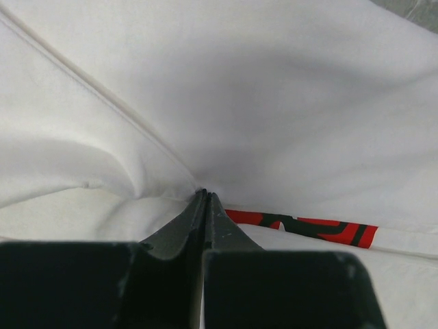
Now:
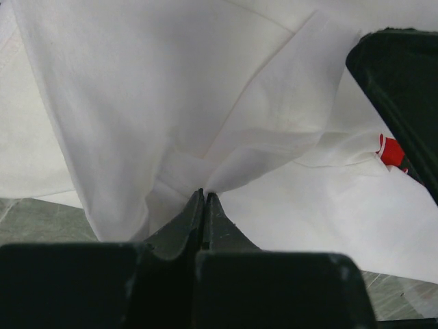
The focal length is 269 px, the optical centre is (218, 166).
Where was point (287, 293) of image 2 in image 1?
on the gripper
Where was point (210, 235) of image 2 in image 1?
on the gripper
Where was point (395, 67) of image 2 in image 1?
moved
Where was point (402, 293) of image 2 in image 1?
out of view
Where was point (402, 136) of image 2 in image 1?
moved
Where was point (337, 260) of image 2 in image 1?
on the gripper
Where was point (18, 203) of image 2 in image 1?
out of view
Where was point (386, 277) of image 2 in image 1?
out of view
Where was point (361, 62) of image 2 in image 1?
moved
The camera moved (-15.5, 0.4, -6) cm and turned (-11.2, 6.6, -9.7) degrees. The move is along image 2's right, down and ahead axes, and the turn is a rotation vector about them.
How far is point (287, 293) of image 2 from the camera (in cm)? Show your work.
Same point in image 1: it moves with the camera, so can't triangulate
Estimated depth ≈ 3.0 cm
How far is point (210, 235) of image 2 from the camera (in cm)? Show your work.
Same point in image 1: it moves with the camera, so can't triangulate
Estimated depth ≈ 8.6 cm
